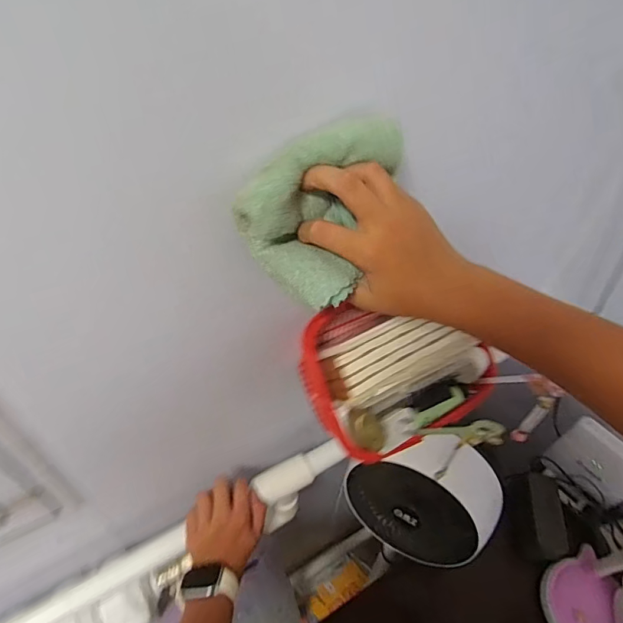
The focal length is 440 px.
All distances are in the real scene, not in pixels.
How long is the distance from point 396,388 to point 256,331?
0.300 metres

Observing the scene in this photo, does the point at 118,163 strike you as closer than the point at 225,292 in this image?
Yes

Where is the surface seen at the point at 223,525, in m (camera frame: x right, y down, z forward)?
(-0.106, 0.258, 0.535)

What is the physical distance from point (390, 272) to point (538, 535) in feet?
2.246

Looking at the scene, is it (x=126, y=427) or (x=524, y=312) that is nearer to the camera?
(x=524, y=312)

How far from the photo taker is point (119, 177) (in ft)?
1.927

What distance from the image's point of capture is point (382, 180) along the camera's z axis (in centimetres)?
31.1

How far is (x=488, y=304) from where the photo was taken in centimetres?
32.5

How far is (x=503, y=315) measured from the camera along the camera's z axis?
32.3 cm

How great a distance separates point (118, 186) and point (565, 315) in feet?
1.776

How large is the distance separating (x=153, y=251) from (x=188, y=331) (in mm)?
123

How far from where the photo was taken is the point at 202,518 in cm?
53.3

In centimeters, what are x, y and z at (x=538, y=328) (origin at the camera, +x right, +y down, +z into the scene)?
(16.3, 1.2, 31.8)

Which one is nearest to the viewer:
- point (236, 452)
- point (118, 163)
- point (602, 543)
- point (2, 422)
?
point (2, 422)

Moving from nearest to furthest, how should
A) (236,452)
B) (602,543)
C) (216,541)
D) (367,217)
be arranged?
(367,217) → (216,541) → (236,452) → (602,543)

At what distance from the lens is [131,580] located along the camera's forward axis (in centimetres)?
56.4

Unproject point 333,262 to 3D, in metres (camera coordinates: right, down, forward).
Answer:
(0.016, -0.036, 0.326)

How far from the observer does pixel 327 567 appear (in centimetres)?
137.8

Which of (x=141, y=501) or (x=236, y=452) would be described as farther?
(x=236, y=452)

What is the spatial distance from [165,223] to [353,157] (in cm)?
39.2

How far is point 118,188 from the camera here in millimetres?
588

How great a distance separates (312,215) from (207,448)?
0.430 m

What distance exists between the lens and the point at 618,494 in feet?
2.473
